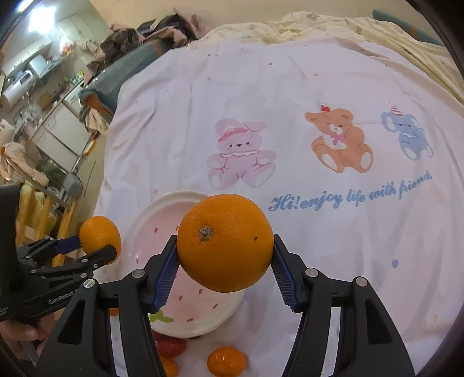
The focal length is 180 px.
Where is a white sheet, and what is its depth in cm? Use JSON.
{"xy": [182, 140], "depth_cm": 32.9}
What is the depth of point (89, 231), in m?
0.17
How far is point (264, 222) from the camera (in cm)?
10.4
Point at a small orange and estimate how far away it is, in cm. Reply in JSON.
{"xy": [224, 236], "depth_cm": 9.2}
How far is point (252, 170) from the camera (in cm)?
25.5
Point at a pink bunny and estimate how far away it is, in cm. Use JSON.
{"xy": [240, 159], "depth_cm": 27.3}
